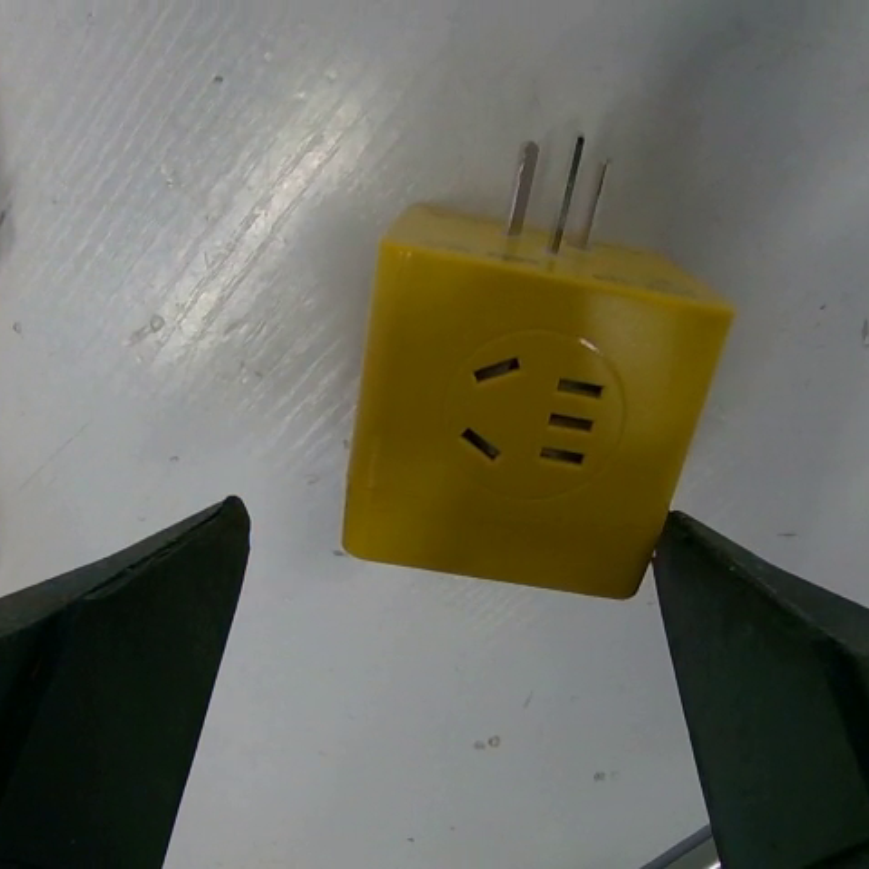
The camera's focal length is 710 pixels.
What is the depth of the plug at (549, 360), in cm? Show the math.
Physical span ≈ 5.7 cm
Opposite edges: (369, 332), (708, 385)
Span in the image = √((708 − 369)² + (385 − 332)²) = 343 px
Depth = focal length × physical span / span in the image = 710 × 5.7 / 343 = 11.8 cm
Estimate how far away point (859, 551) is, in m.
0.20
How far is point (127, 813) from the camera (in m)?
0.10
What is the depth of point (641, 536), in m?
0.13
